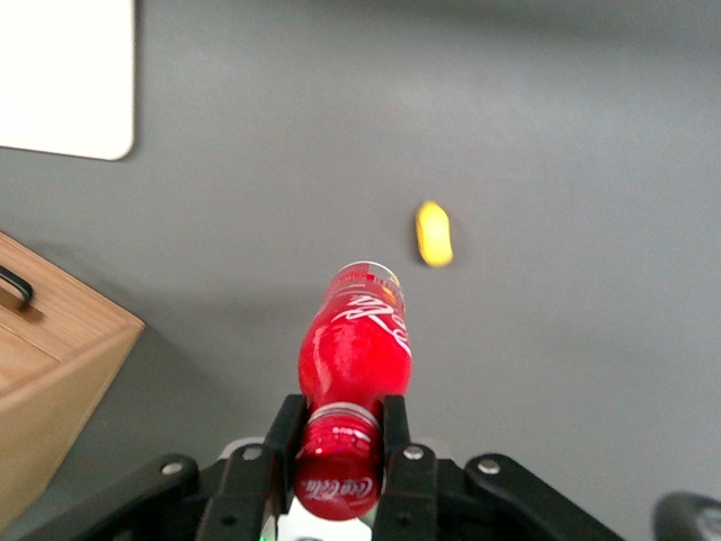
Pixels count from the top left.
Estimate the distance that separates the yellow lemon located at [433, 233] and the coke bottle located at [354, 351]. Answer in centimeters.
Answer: 45.4 centimetres
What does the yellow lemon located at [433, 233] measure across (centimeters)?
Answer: 5.0 centimetres
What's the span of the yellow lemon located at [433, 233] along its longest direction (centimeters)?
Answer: 9.4 centimetres
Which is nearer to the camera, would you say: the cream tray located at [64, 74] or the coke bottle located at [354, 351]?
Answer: the coke bottle
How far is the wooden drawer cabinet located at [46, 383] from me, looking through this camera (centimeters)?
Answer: 46.7 centimetres
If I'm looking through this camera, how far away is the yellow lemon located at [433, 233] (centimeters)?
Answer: 59.6 centimetres
